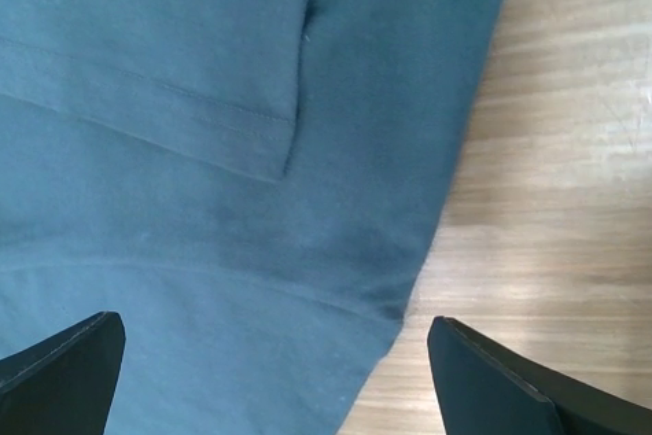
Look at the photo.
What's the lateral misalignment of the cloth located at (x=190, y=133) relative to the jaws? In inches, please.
Left by 1.2 in
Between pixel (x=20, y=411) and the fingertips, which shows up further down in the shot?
Pixel (x=20, y=411)
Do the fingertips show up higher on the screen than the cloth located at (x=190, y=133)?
No
